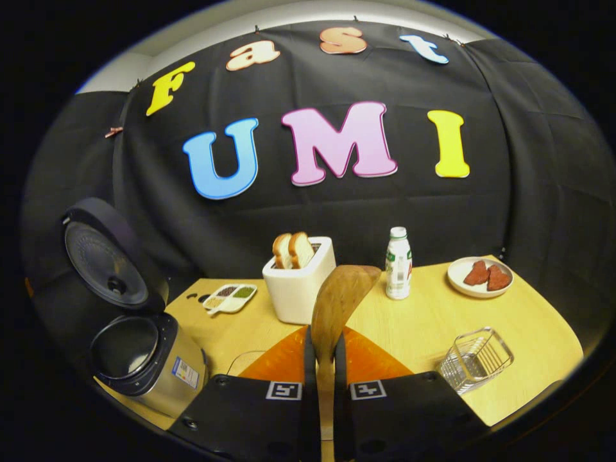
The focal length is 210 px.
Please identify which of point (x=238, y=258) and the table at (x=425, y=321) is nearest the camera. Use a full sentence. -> Looking at point (x=238, y=258) and the table at (x=425, y=321), what sits nearer the lens is the table at (x=425, y=321).
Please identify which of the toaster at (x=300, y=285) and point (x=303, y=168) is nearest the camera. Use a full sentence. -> Looking at the toaster at (x=300, y=285) and point (x=303, y=168), what sits nearer the lens is the toaster at (x=300, y=285).
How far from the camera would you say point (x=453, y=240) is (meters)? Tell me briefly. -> Looking through the camera, point (x=453, y=240) is about 0.661 m away.
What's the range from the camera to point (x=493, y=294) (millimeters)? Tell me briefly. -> Point (x=493, y=294) has a depth from the camera of 319 mm.
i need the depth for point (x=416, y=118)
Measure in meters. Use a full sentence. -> Seen from the camera, point (x=416, y=118) lies at a depth of 0.561 m.
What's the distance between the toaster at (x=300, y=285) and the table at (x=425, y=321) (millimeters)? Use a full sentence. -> Between the toaster at (x=300, y=285) and the table at (x=425, y=321), the distance is 291 mm.
